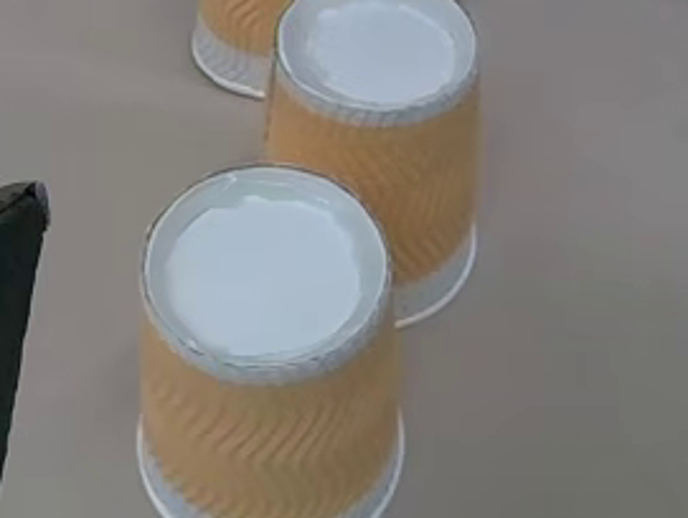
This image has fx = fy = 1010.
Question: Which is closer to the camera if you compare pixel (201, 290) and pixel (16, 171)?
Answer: It looks like pixel (201, 290) is nearer.

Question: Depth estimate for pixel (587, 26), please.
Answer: Depth: 378 mm.

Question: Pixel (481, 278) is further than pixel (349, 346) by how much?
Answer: Estimated 102 mm.

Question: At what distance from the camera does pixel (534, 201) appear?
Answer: Roughly 328 mm.

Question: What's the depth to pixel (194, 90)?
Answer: Somewhere near 351 mm.

